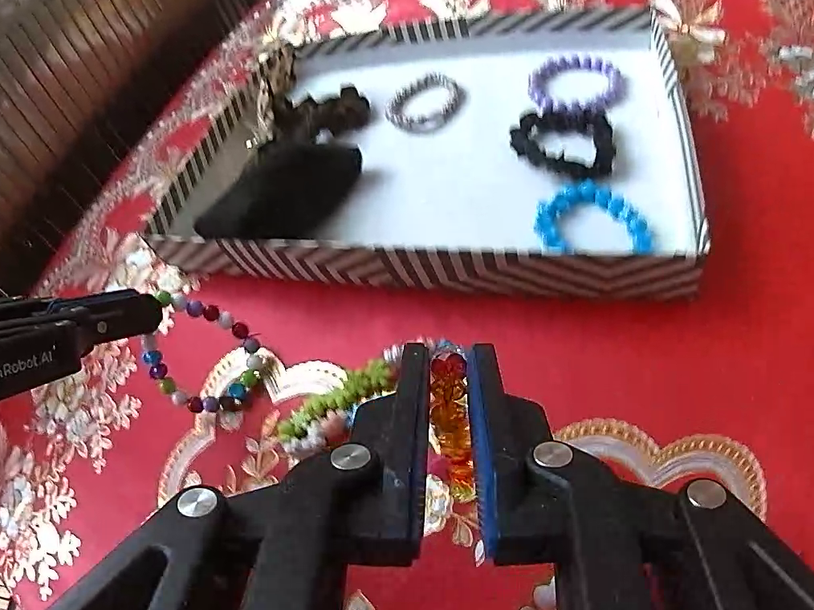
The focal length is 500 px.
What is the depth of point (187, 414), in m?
0.239
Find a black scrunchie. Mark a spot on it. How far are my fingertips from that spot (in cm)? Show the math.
Where the fingertips would meet: pixel (440, 370), depth ~ 12.9 cm
Black scrunchie: pixel (591, 123), depth ~ 28.6 cm
Ahead = object depth - fingertip depth = 28.6 - 12.9 = 15.7 cm
Right of the fingertips ~ 9.3 cm
Down from the fingertips ~ -10.4 cm
Straight-line distance = sqrt(ahead**2 + right**2 + down**2) = sqrt(15.7**2 + 9.3**2 + (-10.4)**2) = 21.0 cm
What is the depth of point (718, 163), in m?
0.256
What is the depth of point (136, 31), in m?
0.564
